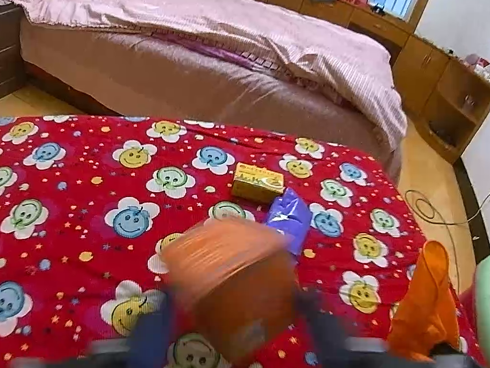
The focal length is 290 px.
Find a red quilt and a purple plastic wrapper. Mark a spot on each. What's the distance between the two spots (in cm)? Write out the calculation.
Red quilt: at (20, 241), depth ≈ 16.5 cm
Purple plastic wrapper: at (288, 215), depth ≈ 21.9 cm
Gap in the image plane ≈ 19.3 cm
Depth gap = 21.9 − 16.5 = 5.4 cm
Distance = √(gap in the image plane² + depth gap²) = √(19.3² + 5.4²) = 20.0 cm
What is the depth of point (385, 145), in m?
0.730
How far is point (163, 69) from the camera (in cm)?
86.6
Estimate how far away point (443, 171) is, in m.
1.889
